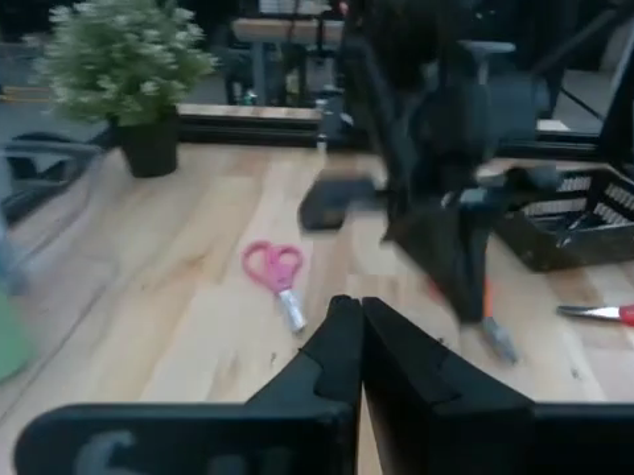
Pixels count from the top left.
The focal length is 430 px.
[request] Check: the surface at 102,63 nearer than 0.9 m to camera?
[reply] Yes.
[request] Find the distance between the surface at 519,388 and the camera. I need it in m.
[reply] 0.287
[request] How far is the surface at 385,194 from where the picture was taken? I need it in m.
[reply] 0.268
